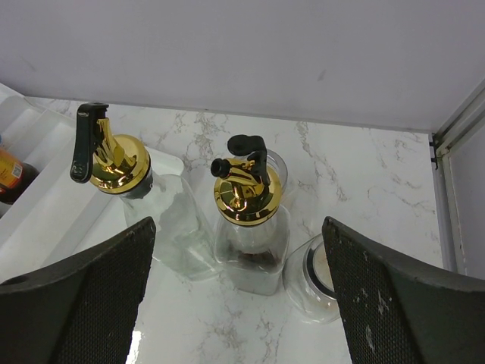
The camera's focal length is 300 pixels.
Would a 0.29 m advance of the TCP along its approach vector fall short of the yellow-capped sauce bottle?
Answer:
no
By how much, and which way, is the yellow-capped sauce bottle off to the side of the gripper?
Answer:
Approximately 0.313 m to the left.
